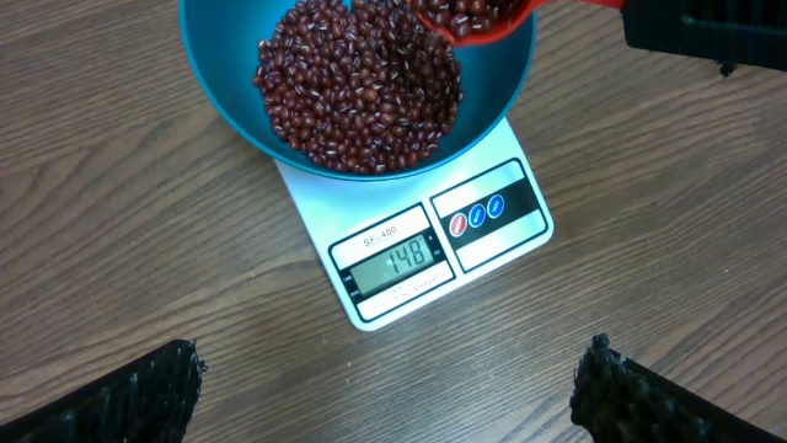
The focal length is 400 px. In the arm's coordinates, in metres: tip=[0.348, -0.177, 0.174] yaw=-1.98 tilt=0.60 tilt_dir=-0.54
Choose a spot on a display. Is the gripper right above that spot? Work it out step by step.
Display: at (396, 261)
Going straight down, the gripper lands at: (370, 309)
Gap right in the image ≈ 0.016 m
Gap up in the image ≈ 0.031 m
Image right, in the arm's axes = (cos(yaw), sin(yaw)) = (cos(-1.98), sin(-1.98)) = (-0.398, -0.917)
Image up, in the arm's axes = (-sin(yaw), cos(yaw)) = (0.917, -0.398)
Move = gap right * image right + gap up * image up = 0.016 * (-0.398, -0.917) + 0.031 * (0.917, -0.398) = (0.022, -0.027) m
New position = tip + move = (0.348, -0.177) + (0.022, -0.027) = (0.370, -0.204) m
Distance to move = sqrt(0.022^2 + (-0.027)^2) = 0.035 m
Lined up (within 0.02 m)? 0.035 >= 0.02, so no
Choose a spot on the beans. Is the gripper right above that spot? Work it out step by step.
Beans: at (357, 91)
Going straight down, the gripper lands at: (370, 309)
Gap right in the image ≈ -0.011 m
Gap up in the image ≈ 0.124 m
Image right, in the arm's axes = (cos(yaw), sin(yaw)) = (cos(-1.98), sin(-1.98)) = (-0.398, -0.917)
Image up, in the arm's axes = (-sin(yaw), cos(yaw)) = (0.917, -0.398)
Move = gap right * image right + gap up * image up = -0.011 * (-0.398, -0.917) + 0.124 * (0.917, -0.398) = (0.118, -0.039) m
New position = tip + move = (0.348, -0.177) + (0.118, -0.039) = (0.466, -0.216) m
Distance to move = sqrt(0.118^2 + (-0.039)^2) = 0.124 m
Lined up (within 0.02 m)? 0.124 >= 0.02, so no
